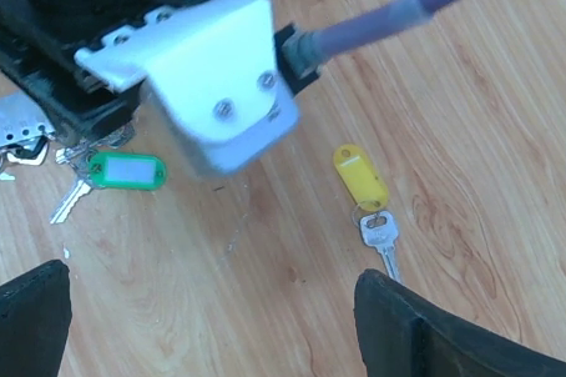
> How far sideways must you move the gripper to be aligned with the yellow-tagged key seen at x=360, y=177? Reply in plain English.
From here, 8.9 centimeters right.
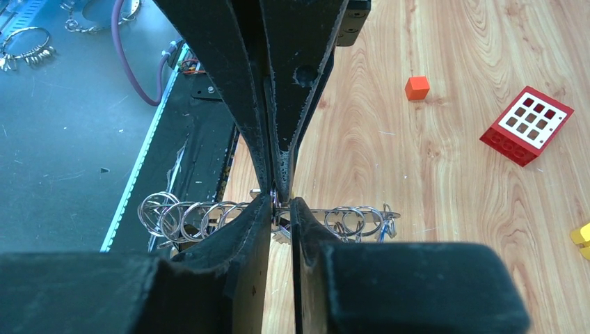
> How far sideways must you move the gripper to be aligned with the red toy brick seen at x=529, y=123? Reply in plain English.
From here, 31.3 centimeters right.
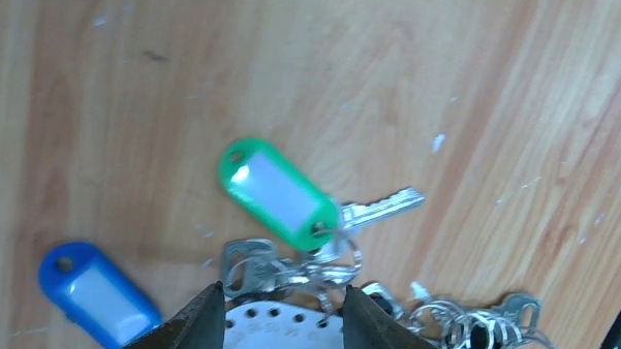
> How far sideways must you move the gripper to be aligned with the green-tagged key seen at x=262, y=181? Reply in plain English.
From here, 0.7 centimeters left.
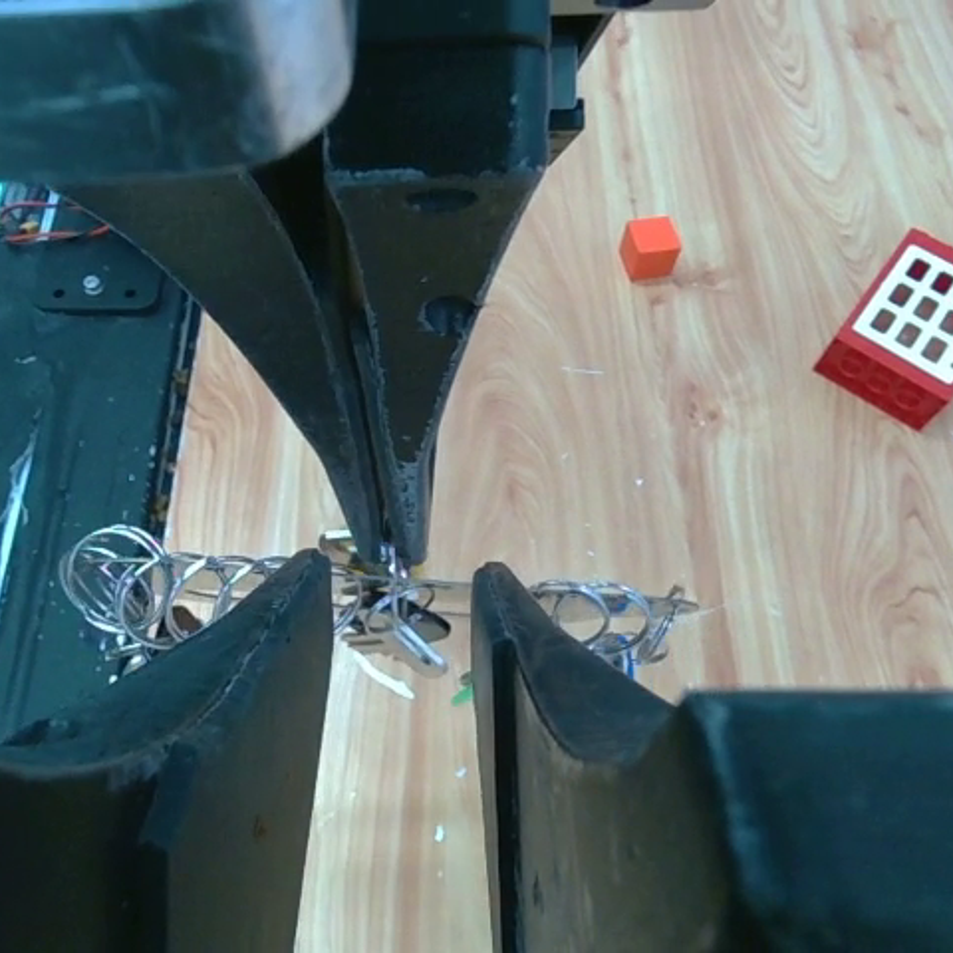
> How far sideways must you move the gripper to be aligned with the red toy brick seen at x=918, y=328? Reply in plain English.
From here, 25.6 centimeters right.
